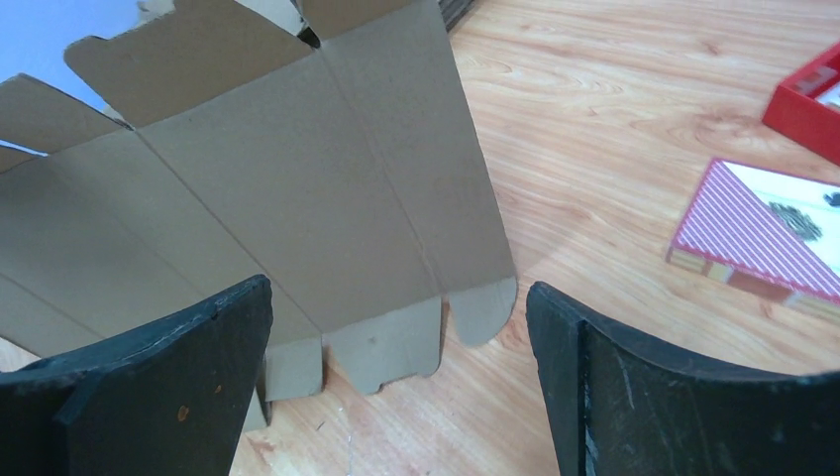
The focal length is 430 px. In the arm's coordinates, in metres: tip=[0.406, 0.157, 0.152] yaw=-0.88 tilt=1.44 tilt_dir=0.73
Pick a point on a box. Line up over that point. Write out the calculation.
Box: at (757, 238)
Going straight down, the gripper lands at: (481, 376)
Offset right in the image: about 0.156 m
Offset up in the image: about 0.051 m
Image right, in the arm's axes = (cos(yaw), sin(yaw)) = (cos(-0.88), sin(-0.88)) = (0.637, -0.771)
Image up, in the arm's axes = (-sin(yaw), cos(yaw)) = (0.771, 0.637)
Move = offset right * image right + offset up * image up = 0.156 * (0.637, -0.771) + 0.051 * (0.771, 0.637) = (0.139, -0.088) m
Goal = tip + move = (0.406, 0.157) + (0.139, -0.088) = (0.545, 0.069) m
Length of the move = sqrt(0.139^2 + (-0.088)^2) = 0.165 m
Lined up before moving (within 0.02 m)? 0.165 >= 0.02, so no
